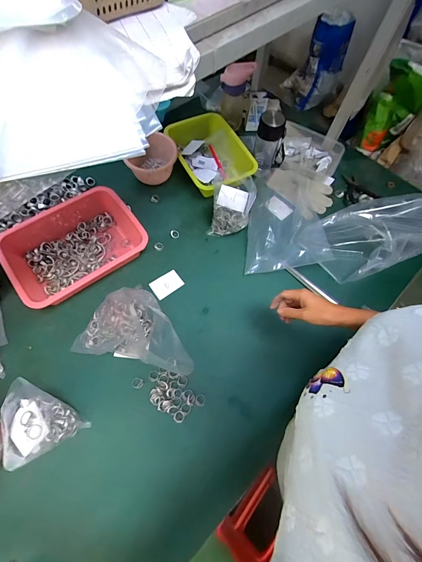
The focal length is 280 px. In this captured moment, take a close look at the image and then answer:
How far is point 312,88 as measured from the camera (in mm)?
2122

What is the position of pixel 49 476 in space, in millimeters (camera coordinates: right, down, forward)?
(-305, 368, 535)

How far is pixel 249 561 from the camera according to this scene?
2.633 ft

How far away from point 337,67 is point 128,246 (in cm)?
223.4

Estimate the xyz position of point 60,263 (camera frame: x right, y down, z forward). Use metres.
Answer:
(-0.378, -0.044, 0.714)

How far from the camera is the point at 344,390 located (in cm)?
26.6

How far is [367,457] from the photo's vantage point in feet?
0.69

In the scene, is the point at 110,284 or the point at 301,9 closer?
the point at 301,9

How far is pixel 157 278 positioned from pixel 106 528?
0.50m

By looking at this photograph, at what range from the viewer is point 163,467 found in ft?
1.87

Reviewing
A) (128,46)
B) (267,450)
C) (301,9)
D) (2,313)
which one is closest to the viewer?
(128,46)

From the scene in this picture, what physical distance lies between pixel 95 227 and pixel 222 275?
1.204 ft

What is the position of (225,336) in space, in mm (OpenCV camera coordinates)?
(33, 130, 671)

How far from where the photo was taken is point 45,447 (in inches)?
19.58

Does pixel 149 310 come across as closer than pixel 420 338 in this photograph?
No

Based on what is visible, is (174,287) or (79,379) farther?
(174,287)

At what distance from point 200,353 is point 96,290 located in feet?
0.98

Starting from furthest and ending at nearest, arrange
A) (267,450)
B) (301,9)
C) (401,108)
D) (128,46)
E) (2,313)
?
(401,108), (2,313), (267,450), (301,9), (128,46)

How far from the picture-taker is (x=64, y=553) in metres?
0.50

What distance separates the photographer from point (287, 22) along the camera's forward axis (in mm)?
422

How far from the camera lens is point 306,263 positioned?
72.2 cm

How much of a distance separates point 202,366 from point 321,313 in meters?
0.28

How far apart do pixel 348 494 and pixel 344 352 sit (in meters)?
0.14
